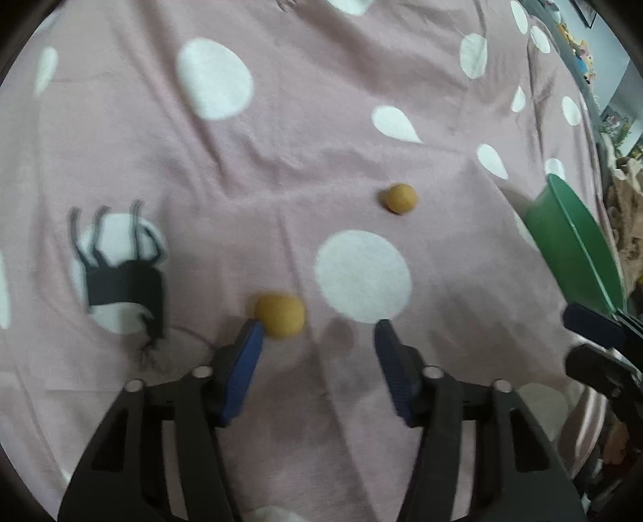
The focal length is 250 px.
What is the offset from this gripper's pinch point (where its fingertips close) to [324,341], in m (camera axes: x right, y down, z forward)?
(0.002, 0.011, 0.008)

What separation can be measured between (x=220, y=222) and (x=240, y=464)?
0.152 metres

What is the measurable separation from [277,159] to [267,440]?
0.597 feet

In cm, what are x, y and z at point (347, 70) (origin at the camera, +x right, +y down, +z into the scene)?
(2.6, -19.2, 19.1)

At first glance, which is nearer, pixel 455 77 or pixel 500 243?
pixel 500 243

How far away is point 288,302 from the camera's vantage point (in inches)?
4.97

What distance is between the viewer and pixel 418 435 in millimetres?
111

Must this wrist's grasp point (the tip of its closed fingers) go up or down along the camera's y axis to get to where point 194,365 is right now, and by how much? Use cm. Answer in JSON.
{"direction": "down", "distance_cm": 2.2}

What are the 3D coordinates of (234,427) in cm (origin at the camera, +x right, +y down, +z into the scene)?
(-4.6, 8.6, 10.1)

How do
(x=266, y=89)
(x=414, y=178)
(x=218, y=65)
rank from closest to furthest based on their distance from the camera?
(x=218, y=65)
(x=266, y=89)
(x=414, y=178)

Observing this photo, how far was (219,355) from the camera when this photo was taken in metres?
0.085

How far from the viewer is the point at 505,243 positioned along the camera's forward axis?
18.5 centimetres

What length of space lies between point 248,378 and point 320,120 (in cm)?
19.7

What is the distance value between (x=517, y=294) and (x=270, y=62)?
0.294 m

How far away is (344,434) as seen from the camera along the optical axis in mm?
108

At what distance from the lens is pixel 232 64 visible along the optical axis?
0.434 feet

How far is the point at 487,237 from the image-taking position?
19.4 centimetres

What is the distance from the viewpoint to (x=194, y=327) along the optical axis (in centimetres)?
12.2

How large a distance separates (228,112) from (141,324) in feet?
0.492

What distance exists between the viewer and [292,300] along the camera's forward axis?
12.9 centimetres

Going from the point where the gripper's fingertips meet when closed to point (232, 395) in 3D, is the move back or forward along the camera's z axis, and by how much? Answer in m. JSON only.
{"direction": "back", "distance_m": 0.061}

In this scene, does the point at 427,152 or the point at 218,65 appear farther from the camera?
the point at 427,152

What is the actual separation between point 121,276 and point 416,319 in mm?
188

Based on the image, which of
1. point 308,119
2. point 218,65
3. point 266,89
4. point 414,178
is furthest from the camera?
point 414,178

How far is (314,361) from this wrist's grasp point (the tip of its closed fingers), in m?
0.021

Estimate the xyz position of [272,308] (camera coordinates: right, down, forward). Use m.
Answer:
(-0.025, 0.024, 0.123)

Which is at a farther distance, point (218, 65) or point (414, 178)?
point (414, 178)
